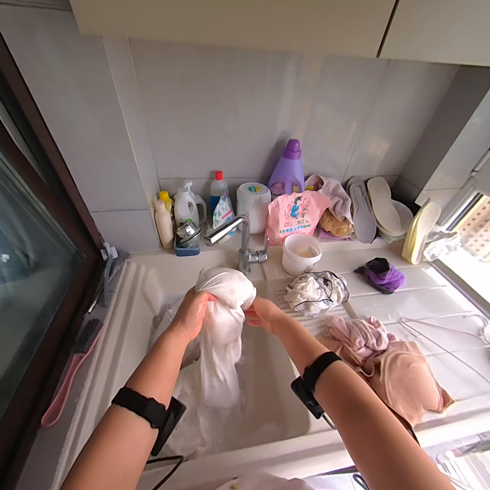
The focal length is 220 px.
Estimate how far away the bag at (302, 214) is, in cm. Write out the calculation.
Edges: (268, 206), (329, 206)
True size: about 21.2 cm
Size in the image = 329 - 268 = 61 px
Depth = focal length * true size / size in the image = 220 * 21.2 / 61 = 76.5 cm
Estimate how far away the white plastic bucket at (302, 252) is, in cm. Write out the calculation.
Edges: (297, 233), (297, 276)
True size: about 14.6 cm
Size in the image = 276 - 233 = 43 px
Depth = focal length * true size / size in the image = 220 * 14.6 / 43 = 74.7 cm
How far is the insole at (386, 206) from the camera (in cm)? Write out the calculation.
Edges: (373, 177), (393, 236)
True size: about 24.6 cm
Size in the image = sqrt((393 - 373)^2 + (236 - 177)^2) = 62 px
Depth = focal length * true size / size in the image = 220 * 24.6 / 62 = 87.3 cm
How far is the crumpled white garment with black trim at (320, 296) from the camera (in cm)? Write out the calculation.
Edges: (284, 295), (349, 294)
True size: about 19.8 cm
Size in the image = sqrt((349 - 284)^2 + (295 - 294)^2) = 65 px
Depth = focal length * true size / size in the image = 220 * 19.8 / 65 = 67.0 cm
